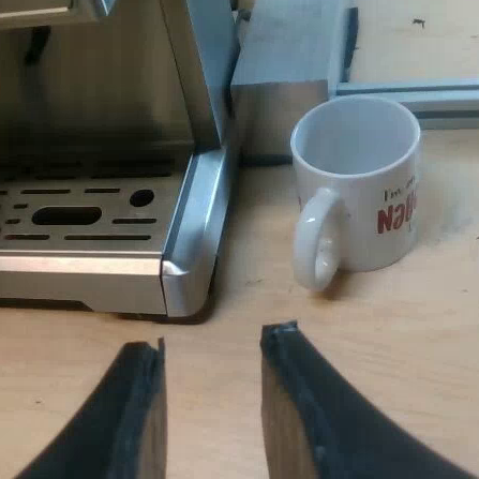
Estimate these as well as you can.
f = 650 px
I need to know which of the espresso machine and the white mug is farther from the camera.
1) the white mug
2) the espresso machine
2

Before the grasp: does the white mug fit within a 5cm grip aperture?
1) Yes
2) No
2

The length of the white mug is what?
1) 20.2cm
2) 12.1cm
2

